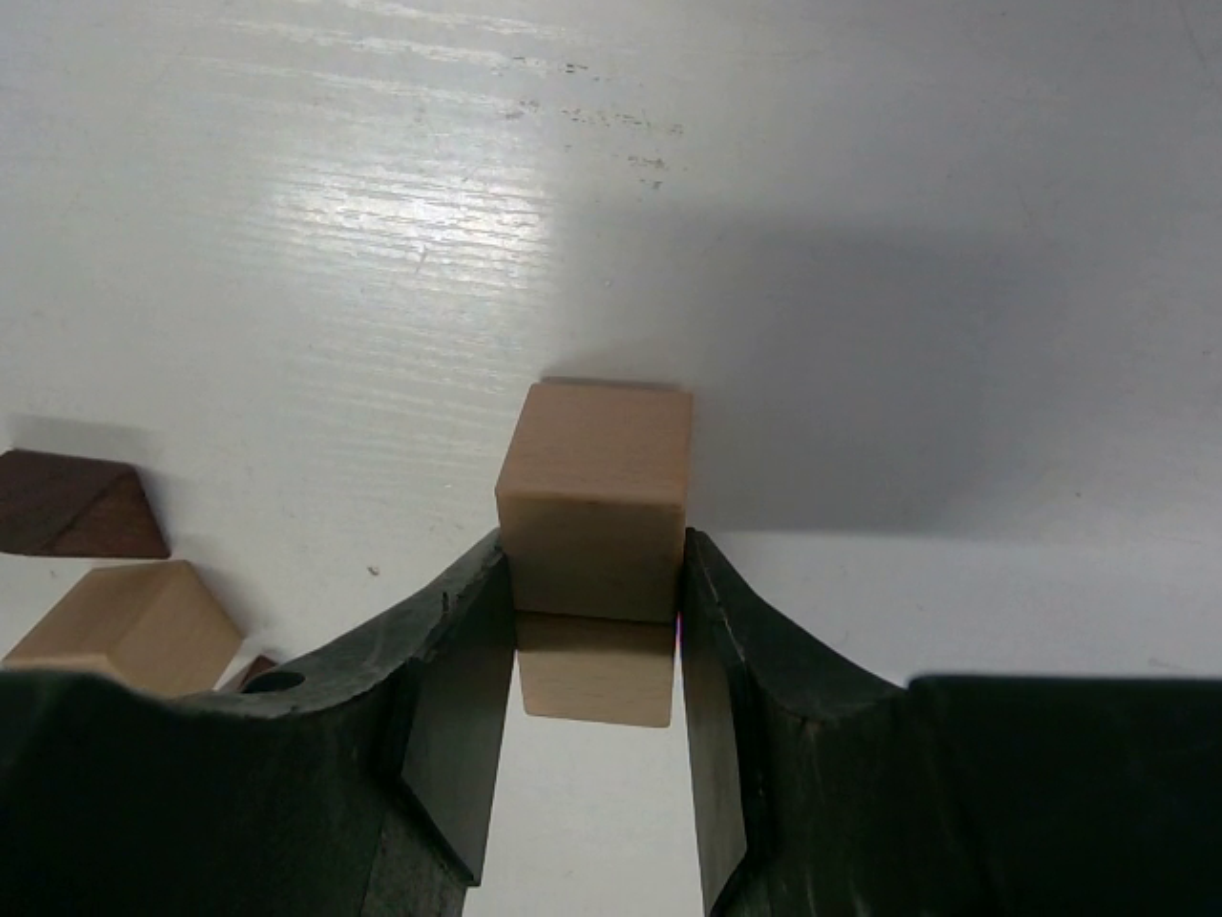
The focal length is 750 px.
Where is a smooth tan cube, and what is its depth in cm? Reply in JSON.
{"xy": [592, 488], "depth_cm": 11.8}
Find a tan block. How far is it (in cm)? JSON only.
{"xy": [146, 625], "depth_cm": 16.9}
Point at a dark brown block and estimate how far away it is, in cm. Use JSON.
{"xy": [65, 505], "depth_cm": 15.3}
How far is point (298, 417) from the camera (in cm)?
15.2
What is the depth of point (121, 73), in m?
0.116
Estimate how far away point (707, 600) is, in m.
0.105
